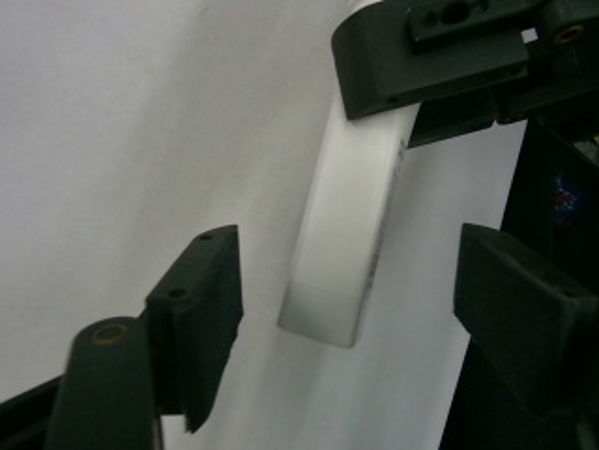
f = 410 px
[request] Which is at a greater distance from the camera, the spot at pixel (382, 44) or the spot at pixel (311, 351)? Reply in plain English.
[reply] The spot at pixel (311, 351).
[request] Do you think the spot at pixel (204, 411) or the spot at pixel (92, 79) is closer to the camera? Reply in plain English.
[reply] Should be the spot at pixel (204, 411).
[request] What depth would a depth sensor at the camera report for the spot at pixel (525, 287)? Reply in plain English.
[reply] It's about 8 centimetres away.
[request] what depth is the spot at pixel (195, 90) at
Reply in plain English.
[reply] 18 centimetres, roughly.
